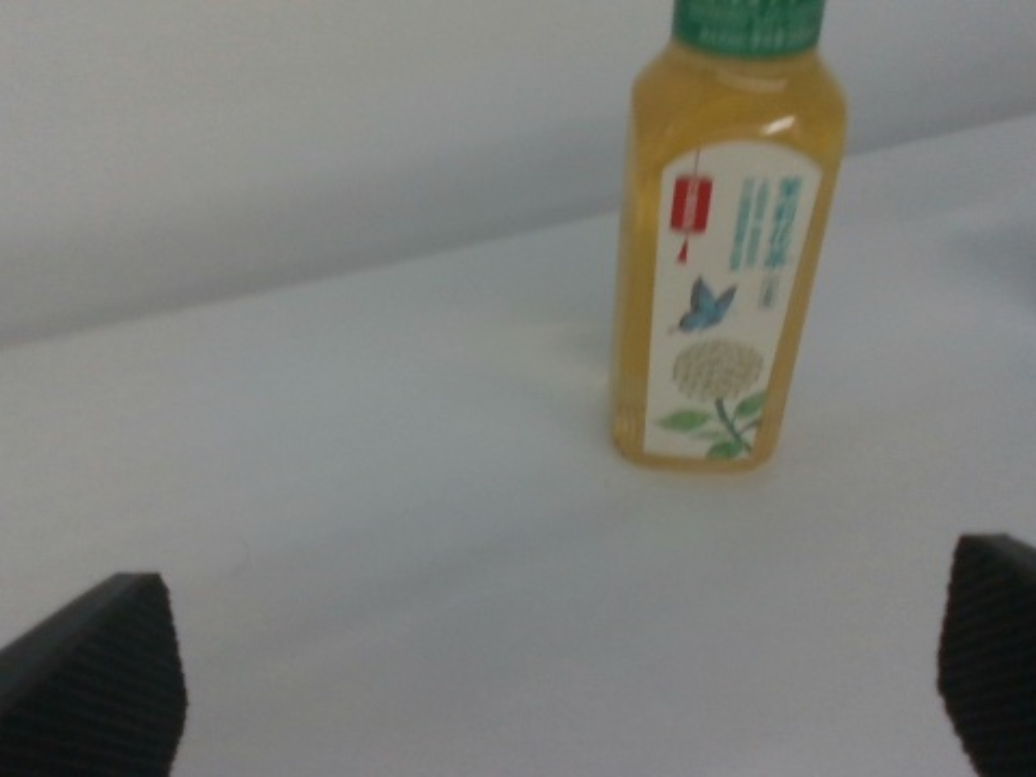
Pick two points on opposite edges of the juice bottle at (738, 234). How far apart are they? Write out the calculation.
Actual size: about 5.8 cm
Edge pixels: (623, 225), (821, 241)
Size in the image = sqrt((821 - 623)^2 + (241 - 225)^2) = 199 px
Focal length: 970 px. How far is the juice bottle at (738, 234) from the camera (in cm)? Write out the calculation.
Depth = focal length * actual size / size in the image = 970 * 5.8 / 199 = 28.3 cm
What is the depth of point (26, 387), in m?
0.396
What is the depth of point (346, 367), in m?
0.402
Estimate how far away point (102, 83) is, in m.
0.417
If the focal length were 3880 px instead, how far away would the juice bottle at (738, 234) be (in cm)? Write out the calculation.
Depth = focal length * actual size / size in the image = 3880 * 5.8 / 199 = 113.1 cm
